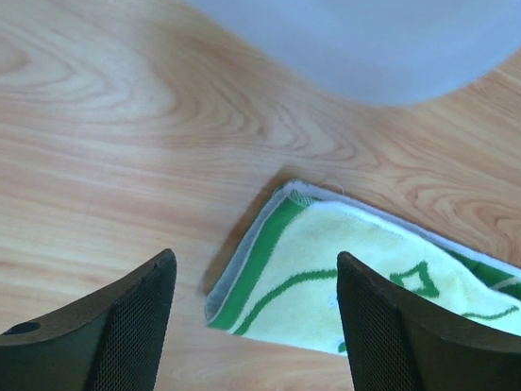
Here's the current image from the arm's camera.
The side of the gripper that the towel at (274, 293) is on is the right.
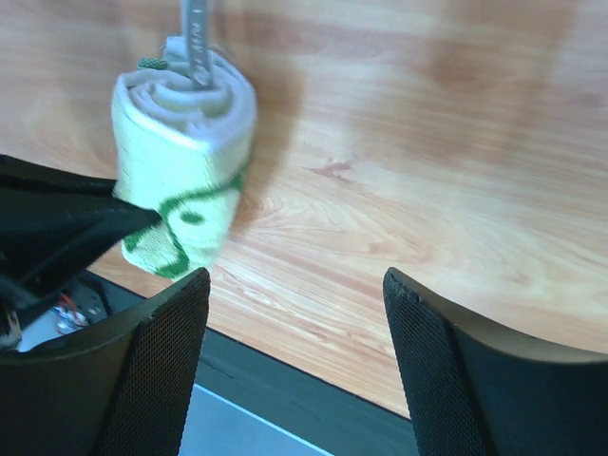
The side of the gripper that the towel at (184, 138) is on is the left.
